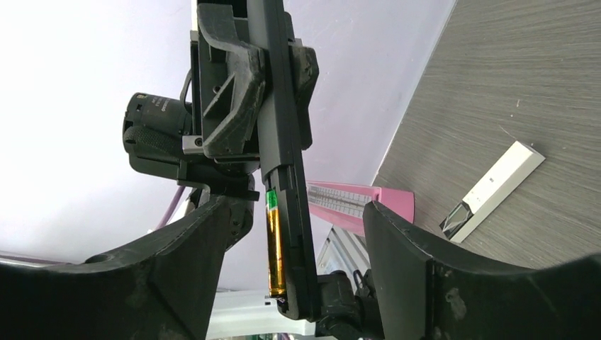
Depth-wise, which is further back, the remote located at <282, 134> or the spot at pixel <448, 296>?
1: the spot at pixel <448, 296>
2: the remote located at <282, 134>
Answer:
2: the remote located at <282, 134>
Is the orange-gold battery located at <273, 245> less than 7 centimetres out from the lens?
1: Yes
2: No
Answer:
2: No
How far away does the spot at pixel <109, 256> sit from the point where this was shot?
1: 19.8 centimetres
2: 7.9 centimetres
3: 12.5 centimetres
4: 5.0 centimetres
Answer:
2: 7.9 centimetres
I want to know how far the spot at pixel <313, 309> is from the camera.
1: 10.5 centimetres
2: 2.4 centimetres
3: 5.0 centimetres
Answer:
1: 10.5 centimetres
